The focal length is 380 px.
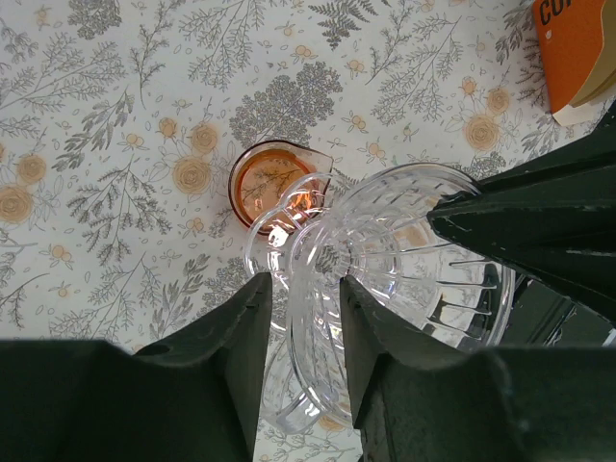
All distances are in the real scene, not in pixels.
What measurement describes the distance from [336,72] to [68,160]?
29.6 cm

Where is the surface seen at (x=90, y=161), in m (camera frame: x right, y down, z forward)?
(-0.226, -0.076, 0.385)

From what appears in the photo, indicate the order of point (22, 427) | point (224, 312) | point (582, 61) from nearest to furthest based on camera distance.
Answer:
point (22, 427) < point (224, 312) < point (582, 61)

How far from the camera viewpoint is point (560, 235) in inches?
5.33

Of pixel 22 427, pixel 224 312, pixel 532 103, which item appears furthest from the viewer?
pixel 532 103

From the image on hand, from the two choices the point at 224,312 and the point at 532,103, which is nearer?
the point at 224,312

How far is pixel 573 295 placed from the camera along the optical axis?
0.475ft

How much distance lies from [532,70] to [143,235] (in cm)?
47.5

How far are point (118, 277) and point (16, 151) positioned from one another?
0.163 meters

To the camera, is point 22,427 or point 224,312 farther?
point 224,312

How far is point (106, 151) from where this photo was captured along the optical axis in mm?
386

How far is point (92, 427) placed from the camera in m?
0.039

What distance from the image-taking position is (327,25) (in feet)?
1.335

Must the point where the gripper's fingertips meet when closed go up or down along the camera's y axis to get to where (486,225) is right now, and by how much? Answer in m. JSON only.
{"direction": "up", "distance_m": 0.023}

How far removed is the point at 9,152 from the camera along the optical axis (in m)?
0.377

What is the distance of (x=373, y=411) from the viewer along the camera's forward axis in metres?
0.091

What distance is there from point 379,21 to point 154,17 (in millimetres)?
241

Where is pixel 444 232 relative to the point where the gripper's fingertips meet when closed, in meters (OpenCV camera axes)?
(0.060, -0.020, 0.011)

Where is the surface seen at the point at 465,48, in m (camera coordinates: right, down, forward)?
(0.177, -0.212, 0.423)

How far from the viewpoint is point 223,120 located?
398 millimetres

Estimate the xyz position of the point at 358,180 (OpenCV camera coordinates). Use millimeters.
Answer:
(54, -59, 413)

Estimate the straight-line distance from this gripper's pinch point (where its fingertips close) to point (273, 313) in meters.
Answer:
0.266

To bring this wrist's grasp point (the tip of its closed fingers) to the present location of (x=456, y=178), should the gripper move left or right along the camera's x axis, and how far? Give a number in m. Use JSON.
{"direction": "right", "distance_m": 0.063}

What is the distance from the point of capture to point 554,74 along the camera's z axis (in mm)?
413

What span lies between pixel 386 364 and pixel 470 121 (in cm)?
41.7

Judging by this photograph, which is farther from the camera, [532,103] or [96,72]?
[532,103]

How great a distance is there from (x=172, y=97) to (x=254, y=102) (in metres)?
0.085
